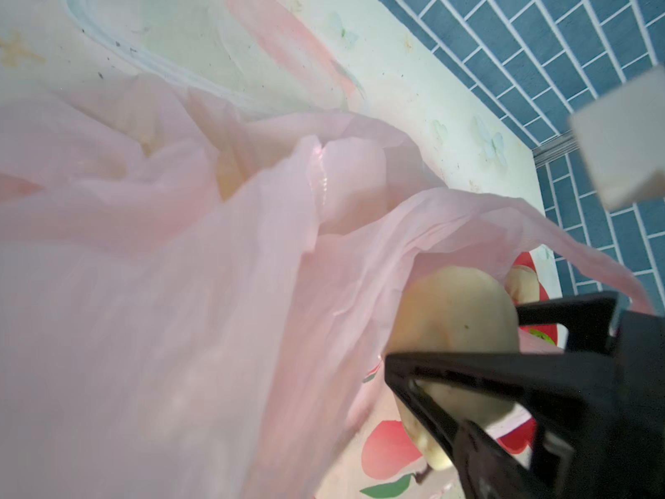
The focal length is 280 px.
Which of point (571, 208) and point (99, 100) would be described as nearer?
point (99, 100)

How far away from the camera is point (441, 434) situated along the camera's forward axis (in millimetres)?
97

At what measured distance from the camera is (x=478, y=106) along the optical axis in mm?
578

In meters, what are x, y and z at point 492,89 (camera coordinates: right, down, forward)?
(0.327, -0.302, 0.608)

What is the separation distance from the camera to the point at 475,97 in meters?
0.583

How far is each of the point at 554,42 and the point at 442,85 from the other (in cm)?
21.4

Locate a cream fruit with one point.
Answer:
(451, 298)

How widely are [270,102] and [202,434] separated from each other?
0.252 meters

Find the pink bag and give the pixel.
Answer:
(153, 281)

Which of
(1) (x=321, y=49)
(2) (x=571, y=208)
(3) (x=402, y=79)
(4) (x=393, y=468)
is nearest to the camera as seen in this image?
(4) (x=393, y=468)

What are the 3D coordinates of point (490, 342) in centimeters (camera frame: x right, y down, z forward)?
(6.4, 3.6, 11.2)

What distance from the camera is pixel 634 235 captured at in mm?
569

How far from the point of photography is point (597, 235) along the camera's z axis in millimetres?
614

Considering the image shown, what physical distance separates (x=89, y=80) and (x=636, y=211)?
853 millimetres

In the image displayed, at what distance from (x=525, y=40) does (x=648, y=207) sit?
383mm

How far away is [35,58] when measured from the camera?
0.562ft

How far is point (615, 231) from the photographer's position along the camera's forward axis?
1.948ft

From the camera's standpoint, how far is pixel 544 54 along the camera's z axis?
0.545 m

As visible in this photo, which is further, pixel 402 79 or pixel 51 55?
pixel 402 79
